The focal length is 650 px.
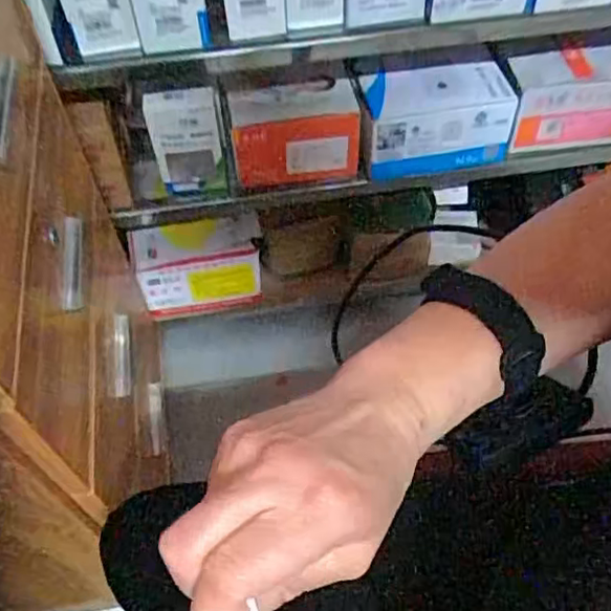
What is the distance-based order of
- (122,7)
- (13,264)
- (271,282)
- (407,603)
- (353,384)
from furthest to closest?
(271,282), (122,7), (13,264), (407,603), (353,384)

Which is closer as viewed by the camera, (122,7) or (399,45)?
(122,7)

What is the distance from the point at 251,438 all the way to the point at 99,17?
1.979 ft

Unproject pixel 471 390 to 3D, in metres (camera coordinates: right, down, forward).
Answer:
(0.072, 0.037, 0.281)

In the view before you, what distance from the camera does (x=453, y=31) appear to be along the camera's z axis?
75.9 centimetres

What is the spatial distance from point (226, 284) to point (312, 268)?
0.15 meters

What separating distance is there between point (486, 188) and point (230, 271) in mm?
448

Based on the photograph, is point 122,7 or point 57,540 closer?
point 57,540

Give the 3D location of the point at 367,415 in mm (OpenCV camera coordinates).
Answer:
(25, 44, 258)

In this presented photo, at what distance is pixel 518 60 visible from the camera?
878mm

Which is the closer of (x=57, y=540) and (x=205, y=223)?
(x=57, y=540)

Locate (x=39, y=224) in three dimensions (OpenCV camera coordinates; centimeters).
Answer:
(-23.0, -6.9, 57.4)

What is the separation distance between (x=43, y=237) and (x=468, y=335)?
0.42 m

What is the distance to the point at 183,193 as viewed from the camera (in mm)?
907

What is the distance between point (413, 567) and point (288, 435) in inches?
5.03

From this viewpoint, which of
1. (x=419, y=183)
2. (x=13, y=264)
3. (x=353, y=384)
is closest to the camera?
(x=353, y=384)

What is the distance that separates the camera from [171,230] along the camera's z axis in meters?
1.00

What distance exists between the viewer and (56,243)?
1.957 feet

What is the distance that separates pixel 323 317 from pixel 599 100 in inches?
21.47

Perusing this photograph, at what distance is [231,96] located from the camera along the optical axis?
864 mm

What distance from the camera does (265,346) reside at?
1163mm

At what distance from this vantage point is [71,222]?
63.0cm

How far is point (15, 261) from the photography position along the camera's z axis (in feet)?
1.54
